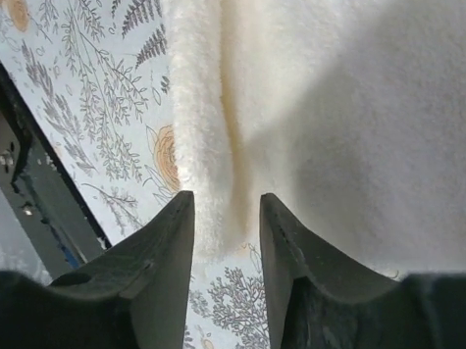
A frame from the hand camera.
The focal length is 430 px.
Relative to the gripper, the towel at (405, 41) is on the right.
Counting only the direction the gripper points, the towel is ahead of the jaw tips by 0.9 in.
